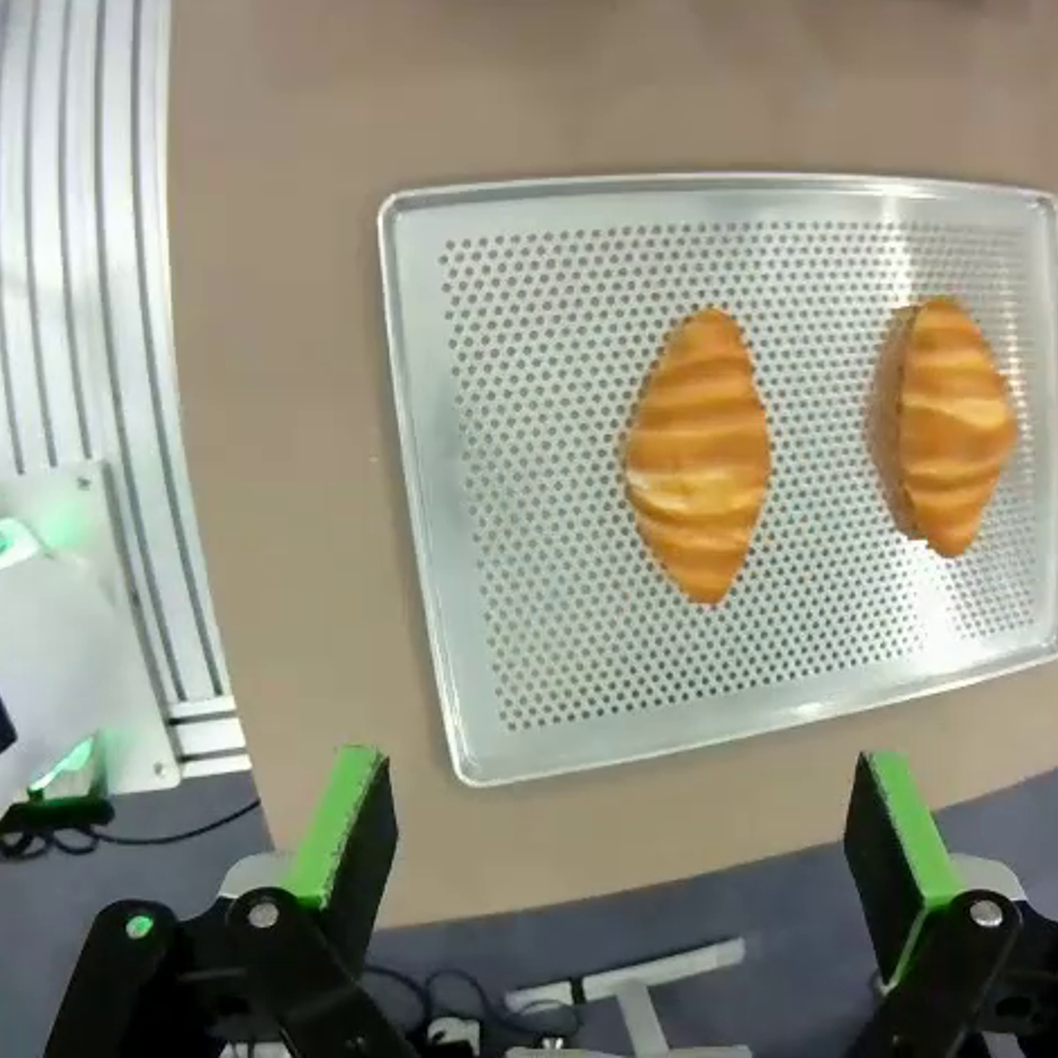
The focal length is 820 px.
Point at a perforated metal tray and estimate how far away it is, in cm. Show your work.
Location: (512, 631)
Edge pixels: (717, 176), (768, 730)
Size in the image = sqrt((768 - 717)**2 + (730 - 176)**2) = 556 px
True size ~ 30.7 cm
Distance from the camera = focal length * true size / size in the image = 820 * 30.7 / 556 = 45.3 cm
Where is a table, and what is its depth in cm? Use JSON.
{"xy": [287, 316], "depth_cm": 36.9}
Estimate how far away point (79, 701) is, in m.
0.438
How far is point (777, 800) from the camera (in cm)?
47.7
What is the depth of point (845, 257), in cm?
42.3
